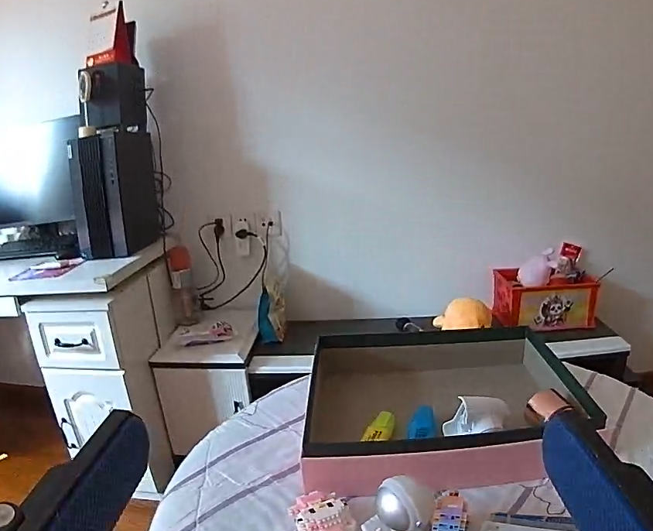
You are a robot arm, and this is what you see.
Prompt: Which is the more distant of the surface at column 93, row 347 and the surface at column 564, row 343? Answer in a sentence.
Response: In terms of distance to the camera, between the surface at column 93, row 347 and the surface at column 564, row 343 the larger belongs to the surface at column 564, row 343.

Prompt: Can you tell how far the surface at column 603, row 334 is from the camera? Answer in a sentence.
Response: The depth of the surface at column 603, row 334 is 4 feet.

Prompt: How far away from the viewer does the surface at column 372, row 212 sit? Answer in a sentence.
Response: The surface at column 372, row 212 is at a depth of 5 feet.

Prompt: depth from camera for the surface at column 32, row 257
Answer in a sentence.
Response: The scene depth at the surface at column 32, row 257 is 5 feet.

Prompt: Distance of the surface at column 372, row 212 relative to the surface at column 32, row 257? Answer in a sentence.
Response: The Euclidean distance from the surface at column 32, row 257 to the surface at column 372, row 212 measures 4 feet.

